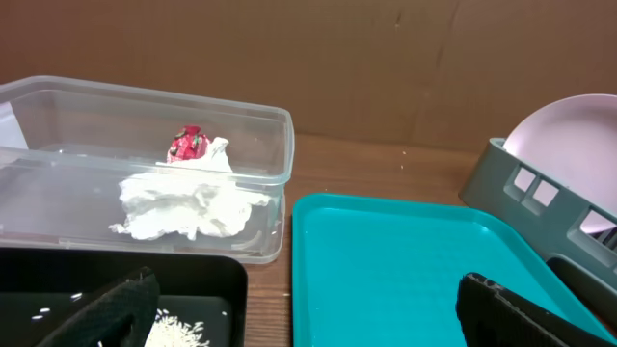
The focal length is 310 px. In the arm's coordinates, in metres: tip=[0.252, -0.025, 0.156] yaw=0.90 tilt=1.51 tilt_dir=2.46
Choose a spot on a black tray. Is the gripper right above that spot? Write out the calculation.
Black tray: pixel (45, 275)
Spot straight below the gripper: below the image
Error right in the image ~ -0.182 m
Error up in the image ~ 0.104 m
Image right, in the arm's axes = (cos(yaw), sin(yaw)) = (cos(0.90), sin(0.90)) = (0.622, 0.783)
Image up, in the arm's axes = (-sin(yaw), cos(yaw)) = (-0.783, 0.622)
Move = error right * image right + error up * image up = -0.182 * (0.622, 0.783) + 0.104 * (-0.783, 0.622) = (-0.195, -0.078) m
New position = tip + move = (0.252, -0.025) + (-0.195, -0.078) = (0.057, -0.103) m
Length of the move = sqrt((-0.195)**2 + (-0.078)**2) = 0.210 m
Lined up (within 0.02 m)? 0.210 >= 0.02, so no
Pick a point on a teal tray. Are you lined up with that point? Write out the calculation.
Teal tray: pixel (387, 252)
Spot straight below the gripper: below the image
Error right in the image ~ 0.121 m
Error up in the image ~ 0.205 m
Image right, in the arm's axes = (cos(yaw), sin(yaw)) = (cos(0.90), sin(0.90)) = (0.622, 0.783)
Image up, in the arm's axes = (-sin(yaw), cos(yaw)) = (-0.783, 0.622)
Move = error right * image right + error up * image up = 0.121 * (0.622, 0.783) + 0.205 * (-0.783, 0.622) = (-0.085, 0.222) m
New position = tip + move = (0.252, -0.025) + (-0.085, 0.222) = (0.167, 0.197) m
Length of the move = sqrt((-0.085)**2 + 0.222**2) = 0.238 m
Lined up (within 0.02 m)? 0.238 >= 0.02, so no
